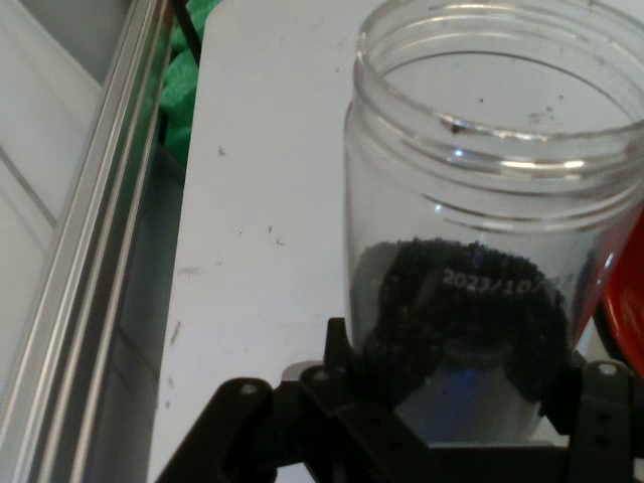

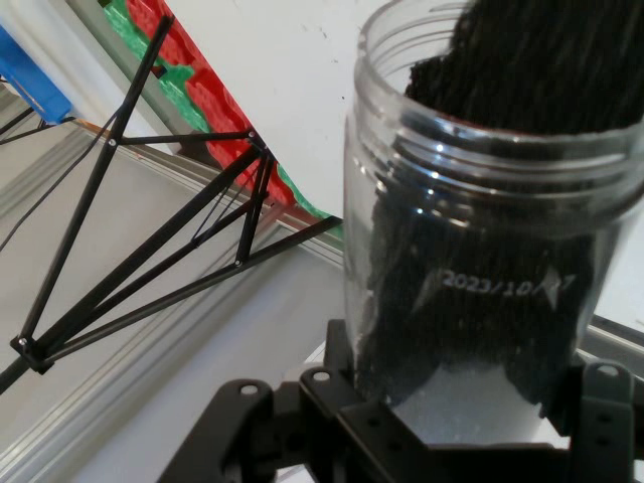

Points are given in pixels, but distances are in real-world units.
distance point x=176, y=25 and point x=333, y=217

They're about 381 millimeters apart.

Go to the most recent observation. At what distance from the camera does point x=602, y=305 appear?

453 millimeters from the camera.

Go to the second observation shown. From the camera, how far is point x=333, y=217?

The depth is 805 millimeters.

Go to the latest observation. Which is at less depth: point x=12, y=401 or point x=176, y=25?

Point x=176, y=25 is closer.

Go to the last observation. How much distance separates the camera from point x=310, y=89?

The depth is 550 millimeters.

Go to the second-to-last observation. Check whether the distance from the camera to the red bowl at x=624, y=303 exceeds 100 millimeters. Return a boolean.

true

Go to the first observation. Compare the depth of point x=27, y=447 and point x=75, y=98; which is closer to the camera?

Point x=27, y=447 is nearer.

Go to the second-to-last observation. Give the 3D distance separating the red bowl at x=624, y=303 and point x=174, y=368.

The distance is about 290 millimeters.

